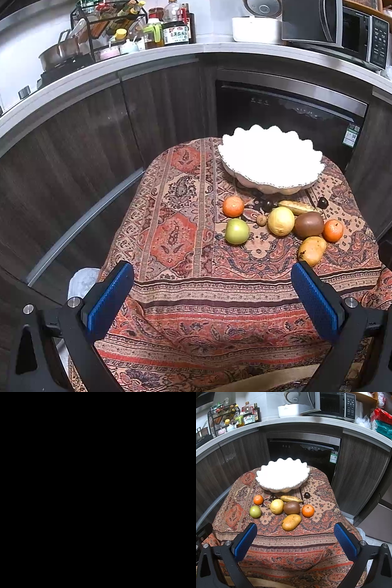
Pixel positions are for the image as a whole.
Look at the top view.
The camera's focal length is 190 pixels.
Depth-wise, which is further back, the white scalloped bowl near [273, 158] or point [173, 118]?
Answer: point [173, 118]
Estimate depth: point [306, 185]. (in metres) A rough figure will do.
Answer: Its depth is about 0.37 metres.
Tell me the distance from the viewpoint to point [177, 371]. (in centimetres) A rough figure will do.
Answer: It's about 18 centimetres away.
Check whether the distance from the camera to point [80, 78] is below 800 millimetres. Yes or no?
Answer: yes
